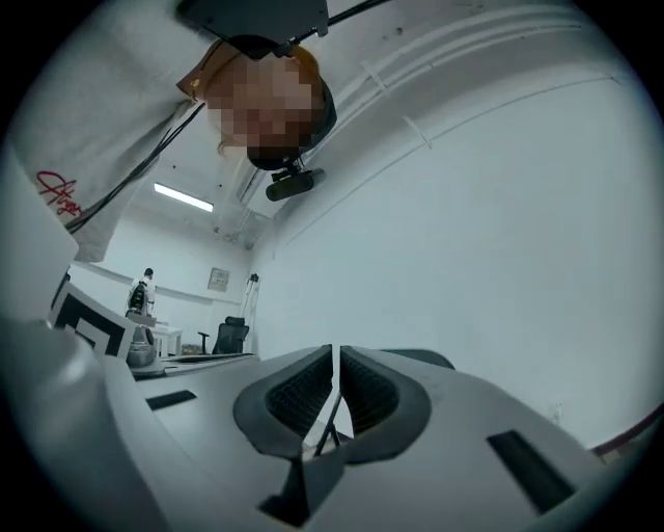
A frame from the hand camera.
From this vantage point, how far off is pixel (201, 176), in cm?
197.0 cm

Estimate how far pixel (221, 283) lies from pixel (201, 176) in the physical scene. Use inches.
85.7 in

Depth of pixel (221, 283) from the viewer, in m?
2.994 m

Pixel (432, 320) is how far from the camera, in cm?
69.4 cm

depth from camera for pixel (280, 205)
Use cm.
230.7 cm

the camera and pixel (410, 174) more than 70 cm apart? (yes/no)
Yes

